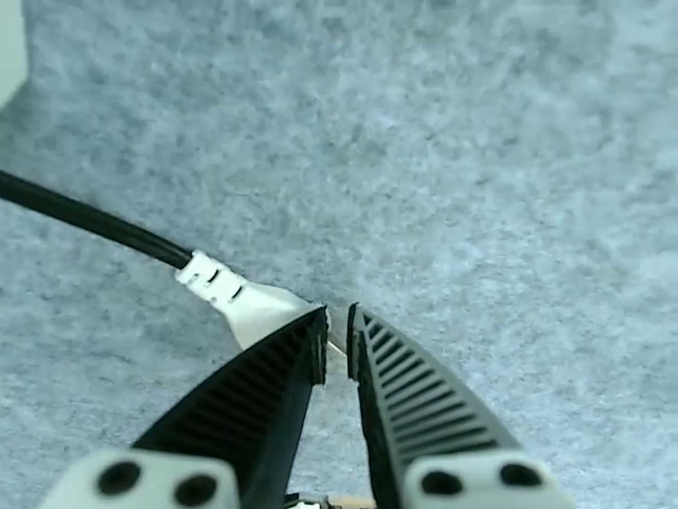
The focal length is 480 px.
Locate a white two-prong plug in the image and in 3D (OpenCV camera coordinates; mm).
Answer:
[246,302], at (-23, 12, 120)

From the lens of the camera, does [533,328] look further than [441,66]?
Yes

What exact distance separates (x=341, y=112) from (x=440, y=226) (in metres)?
0.034

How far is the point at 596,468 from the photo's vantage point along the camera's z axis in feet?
0.655

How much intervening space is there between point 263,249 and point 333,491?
0.512ft

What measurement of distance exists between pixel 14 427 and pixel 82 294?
98 mm

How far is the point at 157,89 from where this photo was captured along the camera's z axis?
0.267 feet

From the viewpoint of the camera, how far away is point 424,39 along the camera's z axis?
0.245 ft

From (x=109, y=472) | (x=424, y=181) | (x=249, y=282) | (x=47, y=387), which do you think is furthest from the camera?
(x=47, y=387)

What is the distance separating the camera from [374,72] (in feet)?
0.258

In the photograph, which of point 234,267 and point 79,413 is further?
point 79,413

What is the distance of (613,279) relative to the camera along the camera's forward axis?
11.4 centimetres

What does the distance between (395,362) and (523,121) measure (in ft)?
0.180

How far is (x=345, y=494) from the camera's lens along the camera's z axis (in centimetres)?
22.0

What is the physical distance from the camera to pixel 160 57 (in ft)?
0.254

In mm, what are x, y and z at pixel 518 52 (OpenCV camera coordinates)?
(28, -32, 76)

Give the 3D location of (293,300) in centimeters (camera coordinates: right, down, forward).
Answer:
(-1.1, 1.1, 12.2)

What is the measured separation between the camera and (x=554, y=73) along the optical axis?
0.078 metres
